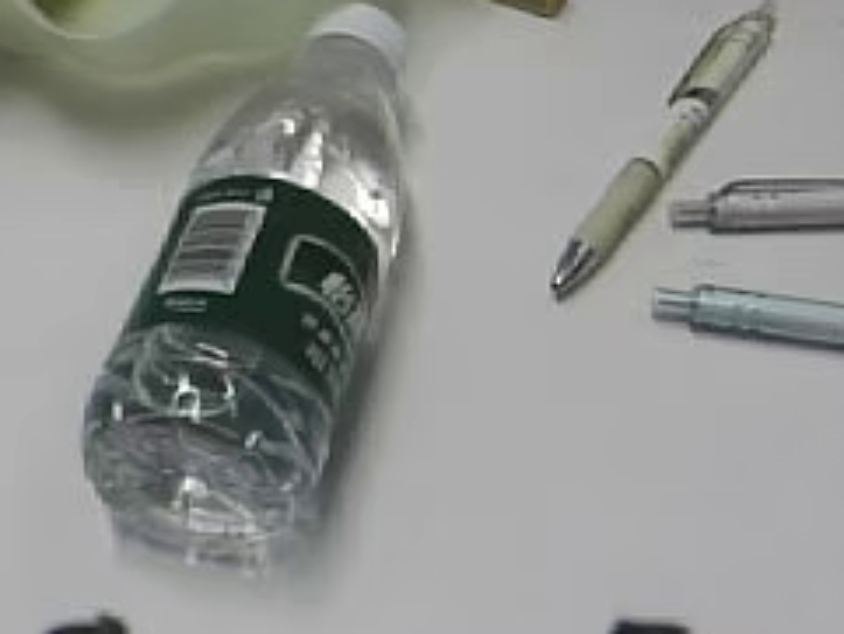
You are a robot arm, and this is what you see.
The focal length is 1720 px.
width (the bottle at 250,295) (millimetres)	59
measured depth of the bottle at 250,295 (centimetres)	41.7
